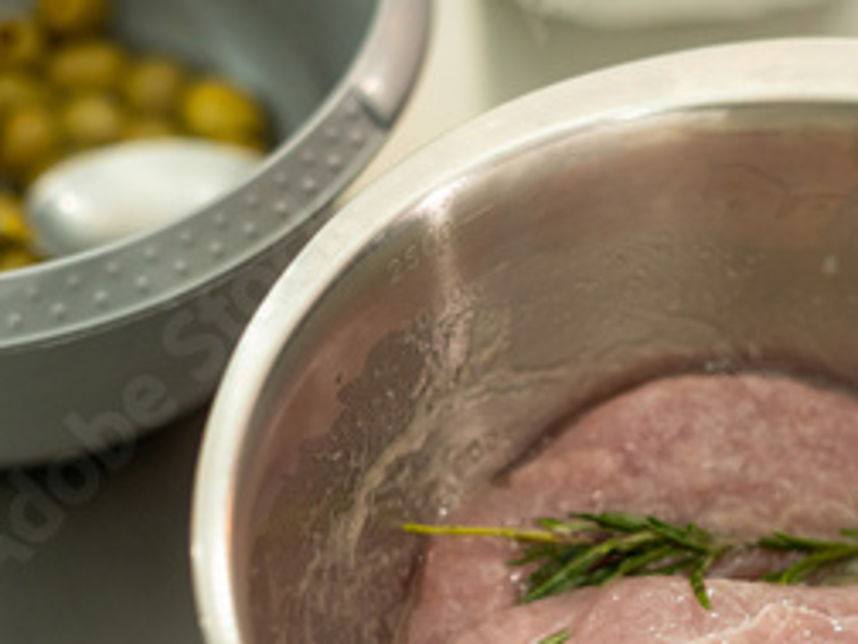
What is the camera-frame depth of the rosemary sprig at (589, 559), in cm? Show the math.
Edges: (412, 534), (735, 546)
True span parallel to the image plane ≈ 6.0 cm
Span in the image = √((735 - 412)² + (546 - 534)²) = 323 px
Focal length ≈ 3000 px
Depth = focal length × true span / span in the image = 3000 × 6.0 / 323 = 55.7 cm
